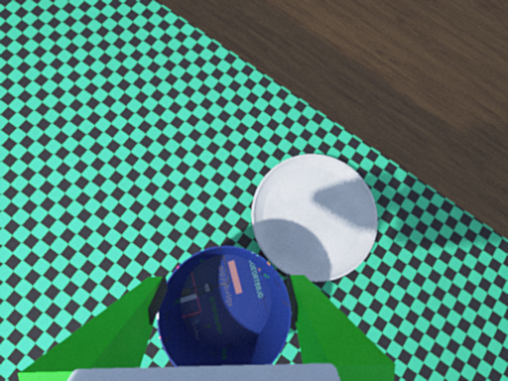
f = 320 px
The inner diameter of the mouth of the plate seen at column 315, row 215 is 14 centimeters.
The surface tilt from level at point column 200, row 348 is 84°.
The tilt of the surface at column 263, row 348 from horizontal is 85°.
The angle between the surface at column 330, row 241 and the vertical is 90°.
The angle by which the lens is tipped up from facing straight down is 12°.
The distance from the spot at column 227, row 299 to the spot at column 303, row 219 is 12 centimeters.
